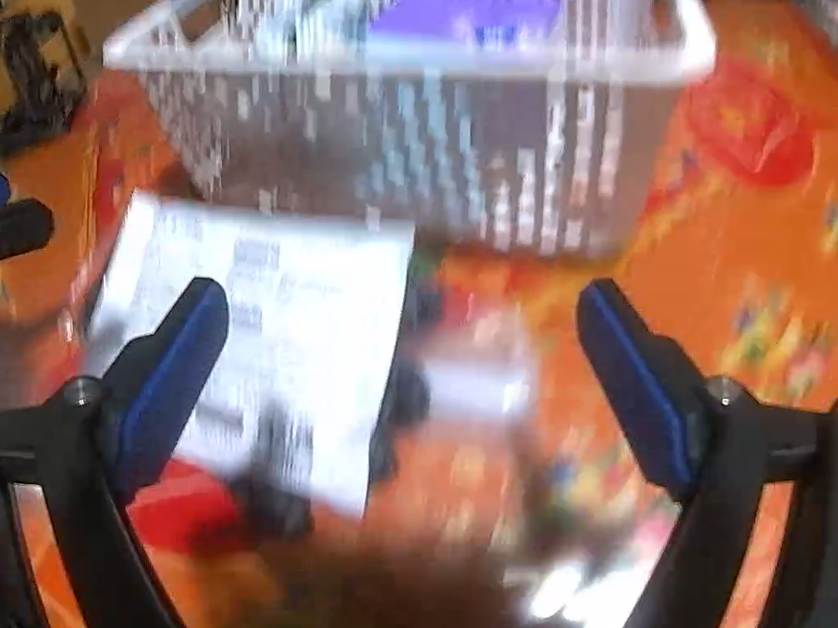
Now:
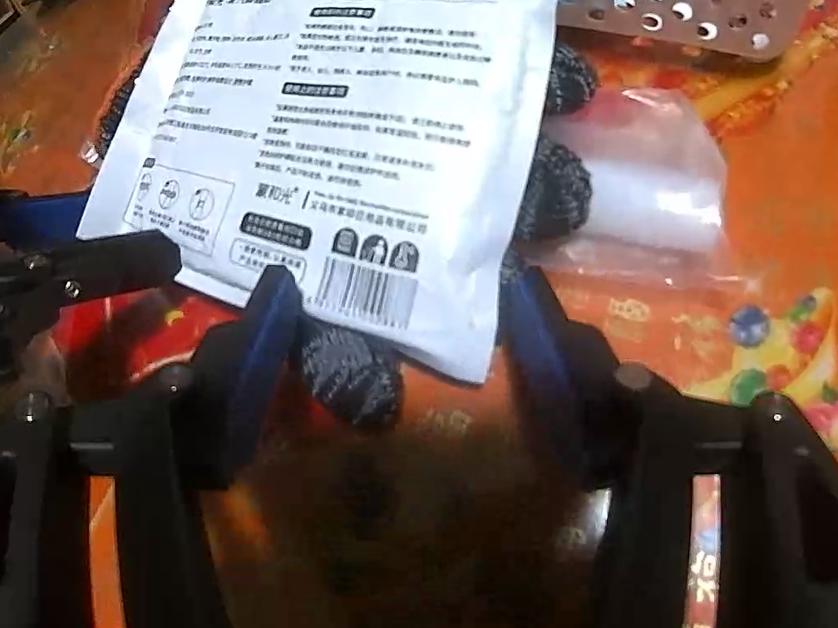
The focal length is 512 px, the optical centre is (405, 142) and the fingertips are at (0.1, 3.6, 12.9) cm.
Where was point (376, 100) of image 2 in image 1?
[282, 328]
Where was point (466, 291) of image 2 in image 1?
[347, 461]
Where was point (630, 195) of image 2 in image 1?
[466, 389]
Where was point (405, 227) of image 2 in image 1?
[303, 419]
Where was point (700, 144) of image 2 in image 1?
[527, 343]
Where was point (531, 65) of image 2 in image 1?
[391, 306]
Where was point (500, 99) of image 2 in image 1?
[367, 333]
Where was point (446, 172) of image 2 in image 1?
[329, 384]
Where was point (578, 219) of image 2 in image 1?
[422, 413]
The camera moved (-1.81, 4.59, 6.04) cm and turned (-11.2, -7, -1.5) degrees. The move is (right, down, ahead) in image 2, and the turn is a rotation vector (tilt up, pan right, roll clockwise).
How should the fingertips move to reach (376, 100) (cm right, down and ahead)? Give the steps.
Match in image 1: (282, 328)
Lens distortion: too large to triangulate
Depth ≈ 14.3 cm
Right of the camera = (x - centre x) × depth / focal length = (376 - 405) × 14.3 / 512 = -0.8 cm
Down from the camera = (y - centre y) × depth / focal length = (100 - 142) × 14.3 / 512 = -1.2 cm
From the fingertips = (right, down, depth) - fingertips = (-0.8, -1.2, 14.3) - (0.1, 3.6, 12.9) = (-0.9, -4.8, 1.4) cm
Between the fingers? no
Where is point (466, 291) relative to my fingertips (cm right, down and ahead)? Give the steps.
Match in image 1: (347, 461)
Lens distortion: too large to triangulate
Depth ≈ 12.0 cm
Right of the camera = (x - centre x) × depth / focal length = (466 - 405) × 12.0 / 512 = 1.4 cm
Down from the camera = (y - centre y) × depth / focal length = (291 - 142) × 12.0 / 512 = 3.5 cm
From the fingertips = (right, down, depth) - fingertips = (1.4, 3.5, 12.0) - (0.1, 3.6, 12.9) = (1.3, -0.1, -0.9) cm
Between the fingers? yes
